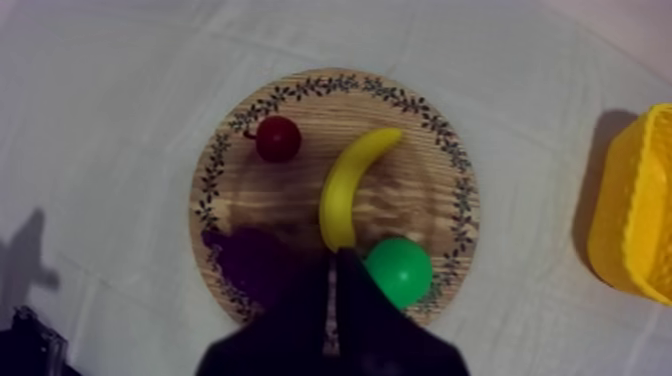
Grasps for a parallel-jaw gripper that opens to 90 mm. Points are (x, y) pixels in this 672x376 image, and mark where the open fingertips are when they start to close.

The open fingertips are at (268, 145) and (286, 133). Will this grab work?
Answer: No

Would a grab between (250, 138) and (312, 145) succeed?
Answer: Yes

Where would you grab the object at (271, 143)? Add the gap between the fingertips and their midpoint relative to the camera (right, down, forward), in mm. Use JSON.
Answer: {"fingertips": [[252, 161], [307, 126]], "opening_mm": 67, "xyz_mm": [-70, -48, 398]}

